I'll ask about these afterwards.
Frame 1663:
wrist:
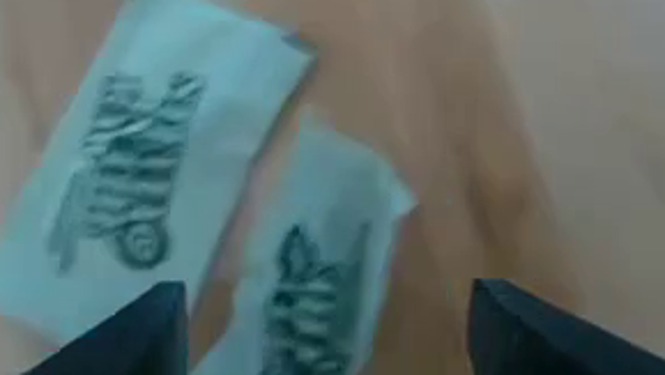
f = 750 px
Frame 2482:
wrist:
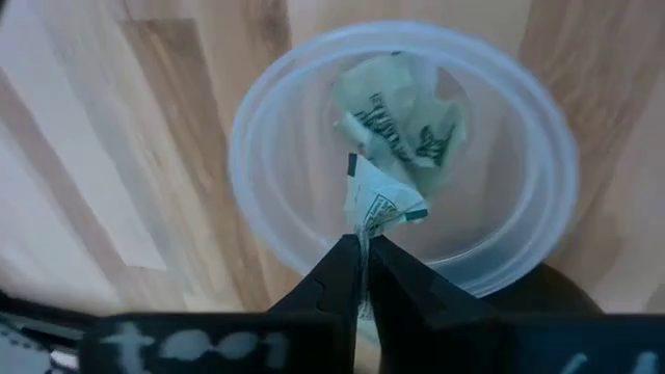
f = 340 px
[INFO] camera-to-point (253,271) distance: 9.7 inches
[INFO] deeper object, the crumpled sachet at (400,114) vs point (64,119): point (64,119)
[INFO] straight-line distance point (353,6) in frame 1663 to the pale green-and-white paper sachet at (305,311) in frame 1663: 2.0 inches
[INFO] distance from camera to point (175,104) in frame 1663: 4.8 inches
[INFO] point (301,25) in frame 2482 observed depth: 5.3 inches
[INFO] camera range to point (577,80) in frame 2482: 4.8 inches
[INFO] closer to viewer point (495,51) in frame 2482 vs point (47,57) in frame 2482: point (495,51) in frame 2482
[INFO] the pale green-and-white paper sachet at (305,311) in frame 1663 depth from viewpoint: 4.6 inches
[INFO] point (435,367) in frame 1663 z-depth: 4.6 inches
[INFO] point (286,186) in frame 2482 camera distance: 7.4 inches
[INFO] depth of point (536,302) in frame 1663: 4.0 inches
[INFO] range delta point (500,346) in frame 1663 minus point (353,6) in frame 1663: -1.1 inches
